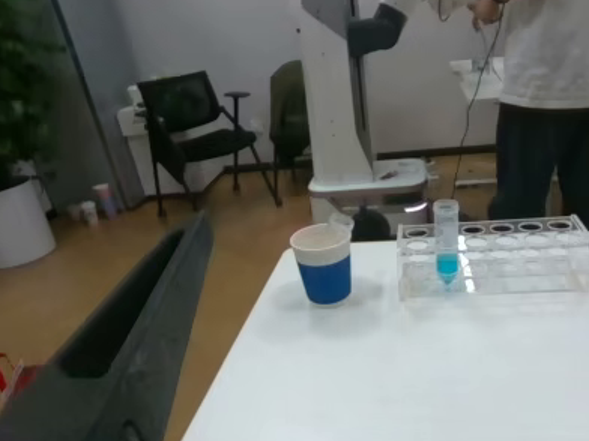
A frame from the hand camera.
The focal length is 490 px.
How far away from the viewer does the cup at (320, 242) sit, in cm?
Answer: 63.4
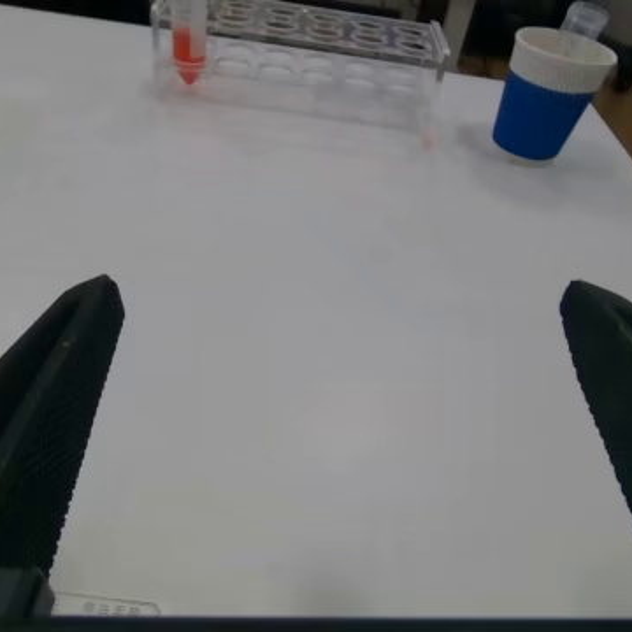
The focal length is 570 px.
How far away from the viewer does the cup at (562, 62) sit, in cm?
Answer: 41.6
